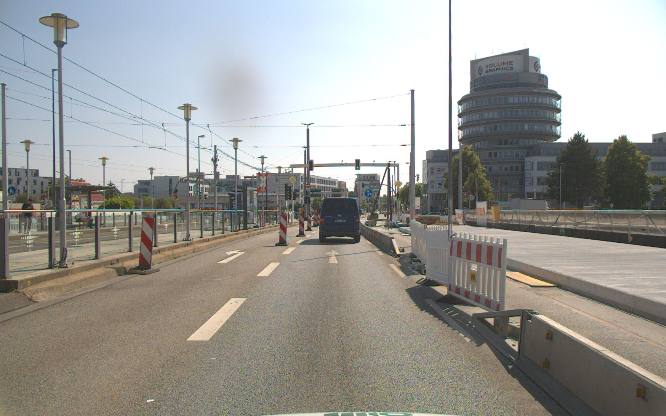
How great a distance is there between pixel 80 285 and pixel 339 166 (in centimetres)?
4682

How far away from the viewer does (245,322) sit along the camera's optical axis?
741 cm

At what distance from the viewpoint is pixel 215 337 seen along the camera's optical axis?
669 cm

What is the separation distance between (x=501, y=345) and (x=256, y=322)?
3088mm

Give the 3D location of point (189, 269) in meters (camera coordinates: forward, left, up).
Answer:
(13.62, 3.63, -1.50)

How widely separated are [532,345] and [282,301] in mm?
4641

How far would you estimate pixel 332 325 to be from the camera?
724cm

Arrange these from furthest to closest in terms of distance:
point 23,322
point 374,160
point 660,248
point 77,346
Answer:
1. point 374,160
2. point 660,248
3. point 23,322
4. point 77,346

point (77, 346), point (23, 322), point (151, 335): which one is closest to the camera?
point (77, 346)

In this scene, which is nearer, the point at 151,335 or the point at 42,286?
the point at 151,335

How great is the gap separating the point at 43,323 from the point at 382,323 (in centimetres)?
435

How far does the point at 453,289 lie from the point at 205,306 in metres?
3.96

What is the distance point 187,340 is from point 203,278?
569 cm

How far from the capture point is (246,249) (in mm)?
19894

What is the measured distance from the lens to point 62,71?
10.5 meters

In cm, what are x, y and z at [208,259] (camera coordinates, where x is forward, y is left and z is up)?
(1596, 369, -150)

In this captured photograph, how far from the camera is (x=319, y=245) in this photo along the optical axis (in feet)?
73.5

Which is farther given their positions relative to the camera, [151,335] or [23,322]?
[23,322]

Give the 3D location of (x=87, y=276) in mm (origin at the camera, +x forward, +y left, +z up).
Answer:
(10538, 4727, -1293)

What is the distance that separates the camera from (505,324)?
6.57 m

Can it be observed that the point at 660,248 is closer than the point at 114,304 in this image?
No

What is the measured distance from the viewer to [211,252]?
18.7 metres

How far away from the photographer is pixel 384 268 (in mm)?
14191
